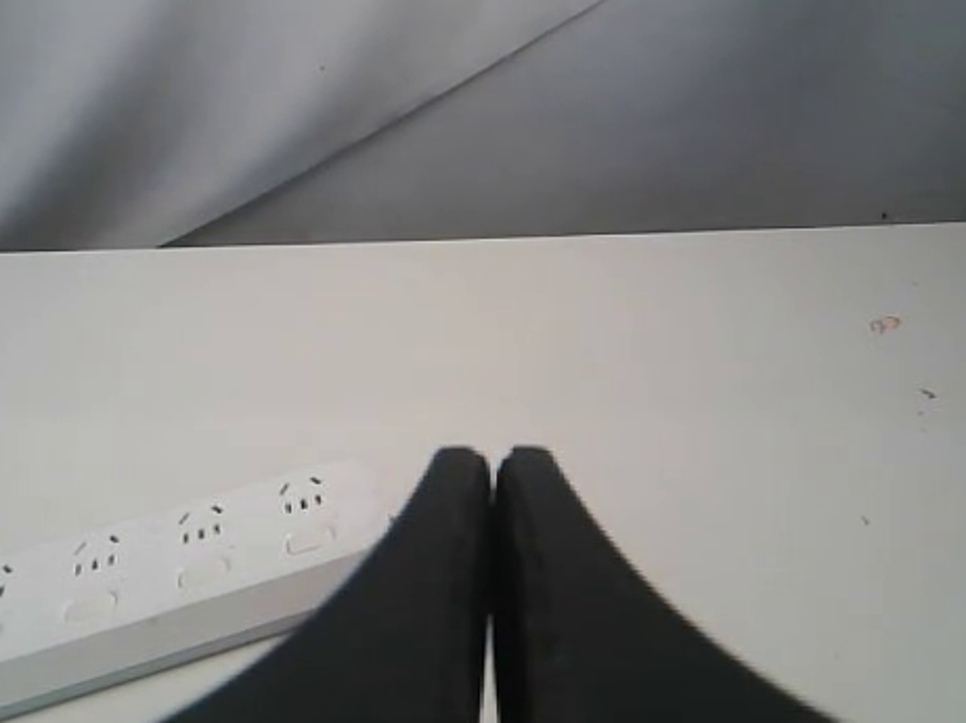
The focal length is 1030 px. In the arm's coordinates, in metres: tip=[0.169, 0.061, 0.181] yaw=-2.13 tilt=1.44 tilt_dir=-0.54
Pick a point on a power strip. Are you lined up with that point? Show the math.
Power strip: pixel (84, 612)
Spot straight below the gripper: below the picture
Gap right in the picture ≈ -0.177 m
Gap up in the picture ≈ 0.201 m
Picture right, in the arm's axes = (cos(yaw), sin(yaw)) = (cos(-2.13), sin(-2.13)) = (-0.531, -0.848)
Picture up, in the arm's axes = (-sin(yaw), cos(yaw)) = (0.848, -0.531)
Move = gap right × picture right + gap up × picture up = -0.177 × (-0.531, -0.848) + 0.201 × (0.848, -0.531) = (0.264, 0.043) m
Target = tip + move = (0.169, 0.061) + (0.264, 0.043) = (0.433, 0.104) m
Length of the move = √(0.264² + 0.043²) = 0.267 m
Lined up (within 0.02 m)? 0.267 ≥ 0.02, so no
